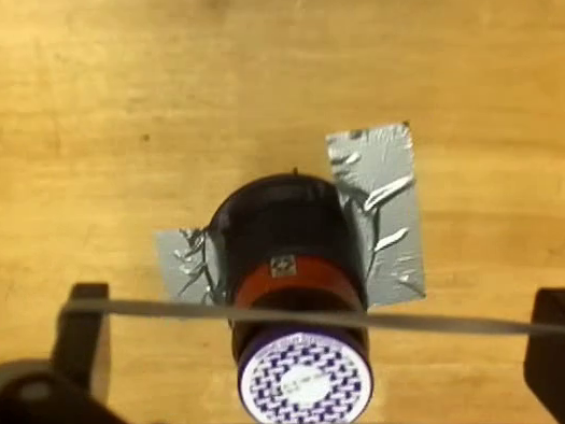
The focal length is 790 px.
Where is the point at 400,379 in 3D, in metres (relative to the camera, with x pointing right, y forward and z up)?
(0.081, 0.569, -0.117)

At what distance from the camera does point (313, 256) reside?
437 millimetres

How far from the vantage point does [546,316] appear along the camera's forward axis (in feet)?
0.532

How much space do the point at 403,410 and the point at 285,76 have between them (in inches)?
10.36

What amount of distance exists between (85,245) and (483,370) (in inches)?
11.25

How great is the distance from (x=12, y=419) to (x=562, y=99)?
1.426ft

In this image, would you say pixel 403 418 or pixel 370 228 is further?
pixel 403 418

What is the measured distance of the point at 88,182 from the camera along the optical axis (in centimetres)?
48.7

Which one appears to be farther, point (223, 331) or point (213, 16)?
point (223, 331)

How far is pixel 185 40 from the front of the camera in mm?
451

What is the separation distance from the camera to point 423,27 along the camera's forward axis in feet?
1.499

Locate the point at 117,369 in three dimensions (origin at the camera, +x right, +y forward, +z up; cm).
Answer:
(-11.8, 55.7, -11.3)

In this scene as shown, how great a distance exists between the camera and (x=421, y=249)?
0.522 m

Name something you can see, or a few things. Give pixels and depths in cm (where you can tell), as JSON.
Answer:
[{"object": "cup", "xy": [288, 225], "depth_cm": 46.0}, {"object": "pale rubber band", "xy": [449, 324]}]

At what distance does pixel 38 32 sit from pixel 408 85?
217mm

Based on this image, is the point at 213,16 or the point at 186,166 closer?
the point at 213,16

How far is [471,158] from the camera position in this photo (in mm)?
496

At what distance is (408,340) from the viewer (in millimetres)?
555
